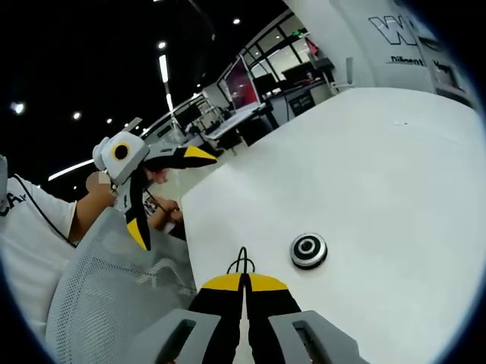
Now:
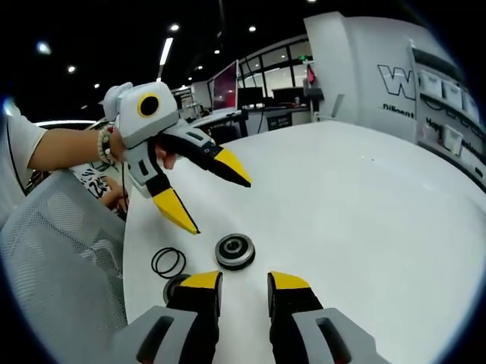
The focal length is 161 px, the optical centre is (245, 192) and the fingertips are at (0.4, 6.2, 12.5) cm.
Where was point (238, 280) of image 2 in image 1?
[313, 278]
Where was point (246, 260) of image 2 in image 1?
[320, 259]
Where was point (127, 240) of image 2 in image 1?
[191, 249]
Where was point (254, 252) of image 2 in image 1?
[326, 249]
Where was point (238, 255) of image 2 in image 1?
[312, 254]
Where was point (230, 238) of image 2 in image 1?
[303, 238]
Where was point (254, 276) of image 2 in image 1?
[329, 272]
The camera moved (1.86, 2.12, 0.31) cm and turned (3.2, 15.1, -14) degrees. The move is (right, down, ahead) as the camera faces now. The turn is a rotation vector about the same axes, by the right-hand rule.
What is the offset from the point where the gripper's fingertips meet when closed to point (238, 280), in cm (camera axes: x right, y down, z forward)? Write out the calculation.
Match in image 1: (313, 278)
Lens distortion: too large to triangulate
Depth ≈ 14.7 cm
Right of the camera ≈ -0.7 cm
Down from the camera ≈ 9.0 cm
Offset = (right, down, depth) - fingertips = (-0.7, 9.0, 14.7) - (0.4, 6.2, 12.5) = (-1.1, 2.8, 2.2) cm
Would the fingertips close on that exact spot? no
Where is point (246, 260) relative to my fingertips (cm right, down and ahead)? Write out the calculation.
Match in image 1: (320, 259)
Lens distortion: too large to triangulate
Depth ≈ 15.1 cm
Right of the camera ≈ 0.1 cm
Down from the camera ≈ 6.9 cm
Offset = (right, down, depth) - fingertips = (0.1, 6.9, 15.1) - (0.4, 6.2, 12.5) = (-0.3, 0.7, 2.6) cm
Would the fingertips close on that exact spot? no
